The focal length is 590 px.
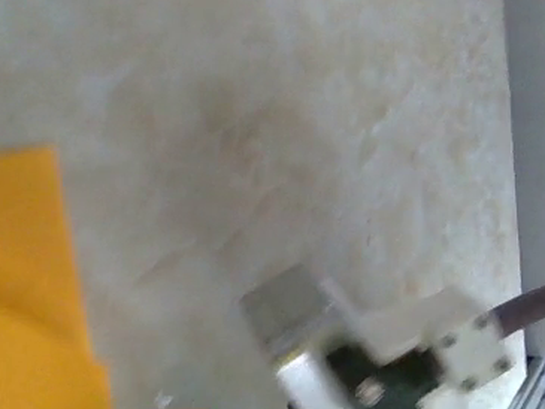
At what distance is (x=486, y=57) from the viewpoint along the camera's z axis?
0.524 meters

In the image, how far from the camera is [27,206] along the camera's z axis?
16.1 centimetres

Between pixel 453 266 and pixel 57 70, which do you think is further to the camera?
pixel 453 266

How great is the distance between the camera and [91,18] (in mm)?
182

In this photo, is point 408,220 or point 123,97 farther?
point 408,220

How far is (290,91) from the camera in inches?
10.70

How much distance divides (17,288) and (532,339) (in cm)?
64.8

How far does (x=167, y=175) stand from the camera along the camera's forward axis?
206 millimetres

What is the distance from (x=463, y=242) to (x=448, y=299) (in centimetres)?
33.2

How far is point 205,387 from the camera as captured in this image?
21.8 cm

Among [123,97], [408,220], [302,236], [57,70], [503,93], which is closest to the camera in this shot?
[57,70]

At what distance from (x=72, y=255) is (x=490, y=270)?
42.8 cm

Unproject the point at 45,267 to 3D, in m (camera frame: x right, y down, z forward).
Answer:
(-0.065, 0.018, 0.165)

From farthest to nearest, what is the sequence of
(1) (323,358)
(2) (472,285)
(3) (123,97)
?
(2) (472,285), (3) (123,97), (1) (323,358)

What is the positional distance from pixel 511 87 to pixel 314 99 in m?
0.431

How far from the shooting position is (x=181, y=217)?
0.694 feet

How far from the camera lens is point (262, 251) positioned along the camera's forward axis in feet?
0.823

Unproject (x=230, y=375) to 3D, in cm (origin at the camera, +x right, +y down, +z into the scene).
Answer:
(-1.7, 6.8, 23.1)

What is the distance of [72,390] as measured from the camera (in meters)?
0.170

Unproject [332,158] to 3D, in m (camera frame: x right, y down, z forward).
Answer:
(0.030, -0.023, 0.300)

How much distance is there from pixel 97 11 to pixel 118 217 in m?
0.065

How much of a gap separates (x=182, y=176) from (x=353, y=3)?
0.167 m

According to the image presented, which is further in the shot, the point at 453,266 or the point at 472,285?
the point at 472,285
